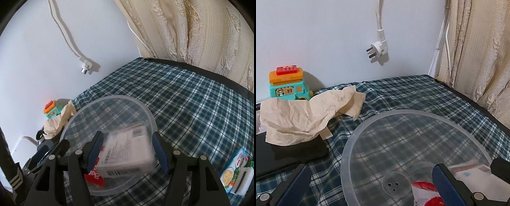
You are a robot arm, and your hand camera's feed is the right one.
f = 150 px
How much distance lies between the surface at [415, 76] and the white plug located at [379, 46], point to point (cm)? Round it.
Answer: about 23cm
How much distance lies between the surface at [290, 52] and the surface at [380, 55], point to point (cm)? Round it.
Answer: about 21cm
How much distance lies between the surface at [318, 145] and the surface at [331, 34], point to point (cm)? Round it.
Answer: about 23cm
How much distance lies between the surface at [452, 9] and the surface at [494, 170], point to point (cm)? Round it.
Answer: about 48cm
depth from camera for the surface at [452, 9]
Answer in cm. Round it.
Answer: about 38cm
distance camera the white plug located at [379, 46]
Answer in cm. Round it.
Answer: about 34cm
